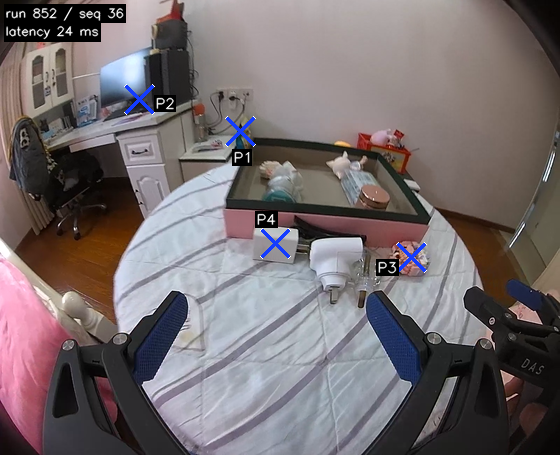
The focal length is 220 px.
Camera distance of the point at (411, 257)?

Approximately 23.6 cm

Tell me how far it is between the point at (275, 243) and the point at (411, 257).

Approximately 17.7 cm

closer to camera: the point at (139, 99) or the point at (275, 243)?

The point at (275, 243)

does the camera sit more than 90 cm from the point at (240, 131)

Yes

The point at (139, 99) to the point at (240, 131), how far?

Approximately 83.9 cm

